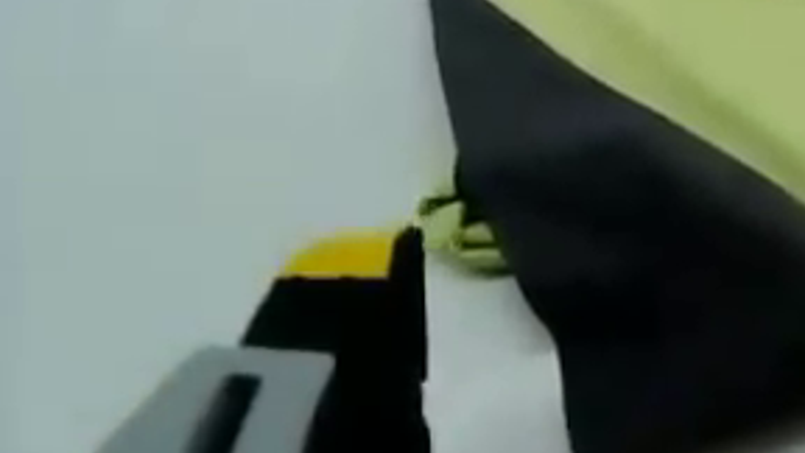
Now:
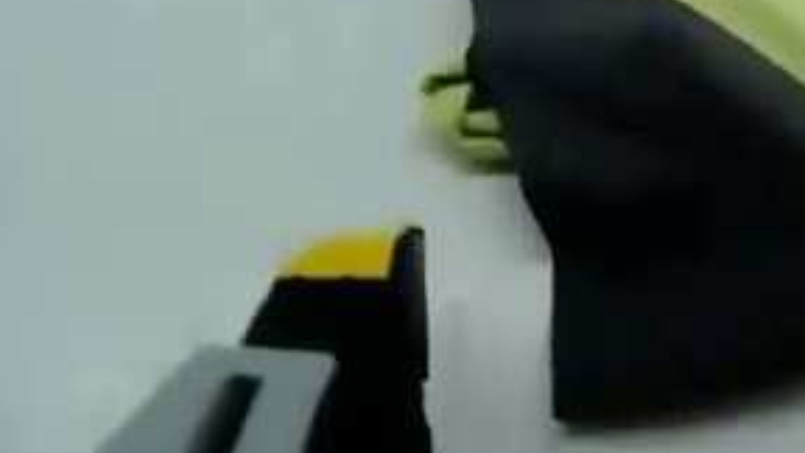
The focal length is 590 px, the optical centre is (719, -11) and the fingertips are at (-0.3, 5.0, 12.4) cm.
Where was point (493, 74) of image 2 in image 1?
[479, 185]
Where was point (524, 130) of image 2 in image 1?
[514, 232]
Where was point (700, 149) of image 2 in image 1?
[667, 239]
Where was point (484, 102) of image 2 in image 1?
[476, 215]
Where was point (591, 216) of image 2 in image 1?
[586, 302]
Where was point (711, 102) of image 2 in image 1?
[670, 196]
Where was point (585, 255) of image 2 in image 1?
[585, 337]
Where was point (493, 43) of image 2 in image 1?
[476, 158]
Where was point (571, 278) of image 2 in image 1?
[575, 358]
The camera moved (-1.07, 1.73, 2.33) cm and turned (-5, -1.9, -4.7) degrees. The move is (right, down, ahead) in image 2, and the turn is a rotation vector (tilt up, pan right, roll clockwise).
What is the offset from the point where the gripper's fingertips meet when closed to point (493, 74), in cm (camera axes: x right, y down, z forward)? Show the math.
Match in image 1: (479, 185)
Lens distortion: too large to triangulate
Estimated depth ≈ 16.4 cm
Right of the camera ≈ -6.7 cm
Down from the camera ≈ 2.5 cm
Offset = (right, down, depth) − fingertips = (-6.7, 2.5, 16.4) − (-0.3, 5.0, 12.4) = (-6.4, -2.5, 4.0) cm
If I closed now, would that point be between the fingertips? no
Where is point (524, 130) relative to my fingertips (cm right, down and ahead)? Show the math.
Match in image 1: (514, 232)
Lens distortion: too large to triangulate
Estimated depth ≈ 15.3 cm
Right of the camera ≈ -5.4 cm
Down from the camera ≈ 3.9 cm
Offset = (right, down, depth) − fingertips = (-5.4, 3.9, 15.3) − (-0.3, 5.0, 12.4) = (-5.1, -1.1, 2.9) cm
If I closed now, would that point be between the fingertips? no
